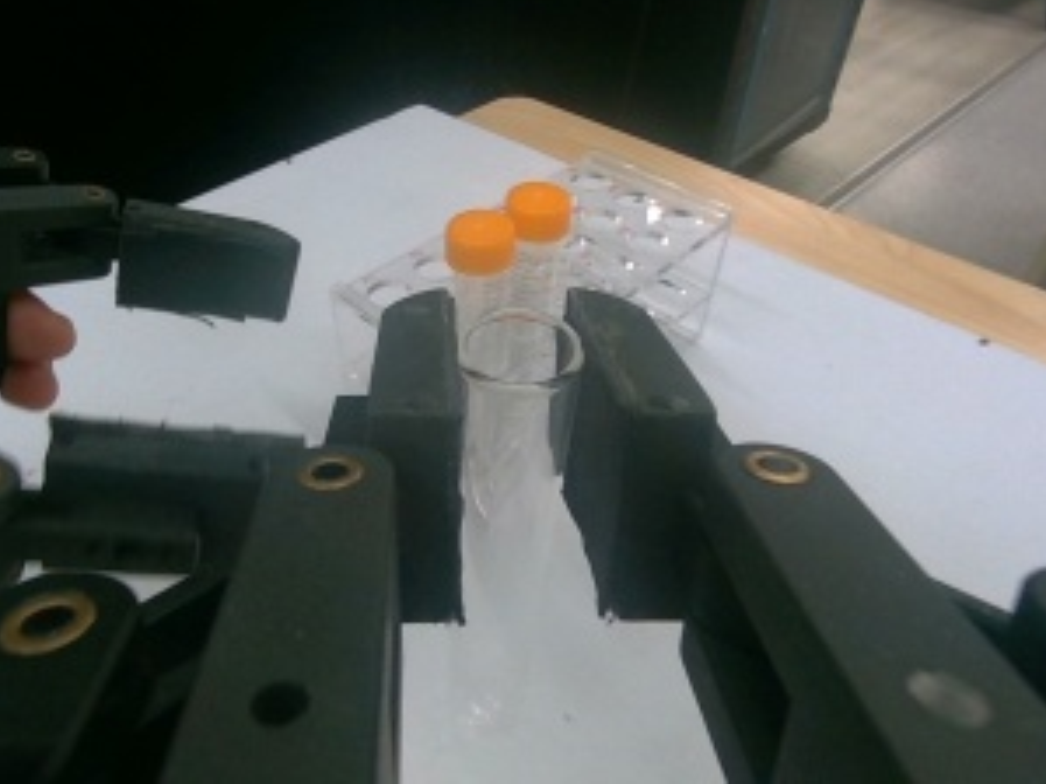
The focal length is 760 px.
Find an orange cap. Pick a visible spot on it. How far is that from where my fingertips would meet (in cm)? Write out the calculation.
Where the fingertips would meet: pixel (514, 408), depth ~ 11.2 cm
Orange cap: pixel (484, 232), depth ~ 22.4 cm
Ahead = object depth - fingertip depth = 22.4 - 11.2 = 11.2 cm
Right of the fingertips ~ 0.0 cm
Down from the fingertips ~ -4.5 cm
Straight-line distance = sqrt(ahead**2 + right**2 + down**2) = sqrt(11.2**2 + 0.0**2 + (-4.5)**2) = 12.1 cm
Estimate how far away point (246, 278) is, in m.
0.183
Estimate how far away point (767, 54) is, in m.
1.539
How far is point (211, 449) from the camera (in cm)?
11.4
